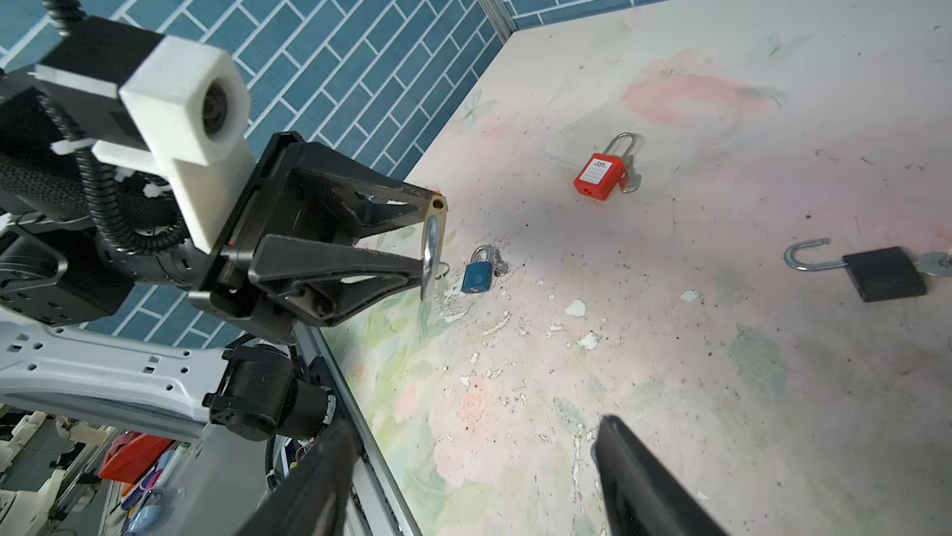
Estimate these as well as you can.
The vertical direction in the picture that takes the blue padlock at [479, 269] to the red padlock at [608, 171] is up.
With respect to the blue padlock at [479, 269], the fingertips show up on the left side of the frame.
In image terms, to be aligned with the gripper, the red padlock at [608, 171] must travel to the left.
